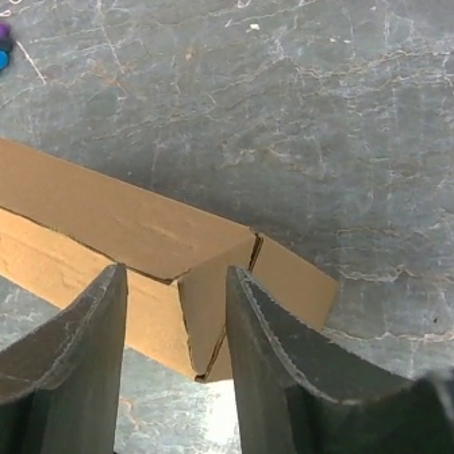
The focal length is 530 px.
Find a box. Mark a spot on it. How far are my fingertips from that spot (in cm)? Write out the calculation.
Where the fingertips would meet: pixel (176, 278), depth ≈ 14.9 cm
Box: pixel (37, 216), depth ≈ 19.9 cm
Forward = object depth − fingertip depth = 19.9 − 14.9 = 5.0 cm
Right of the fingertips ≈ -5.3 cm
Down from the fingertips ≈ -1.6 cm
Total distance = √(forward² + right² + down²) = √(5.0² + (-5.3)² + (-1.6)²) = 7.5 cm
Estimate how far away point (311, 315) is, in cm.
31.6
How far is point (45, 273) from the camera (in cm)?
21.9
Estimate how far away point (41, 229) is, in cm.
19.8
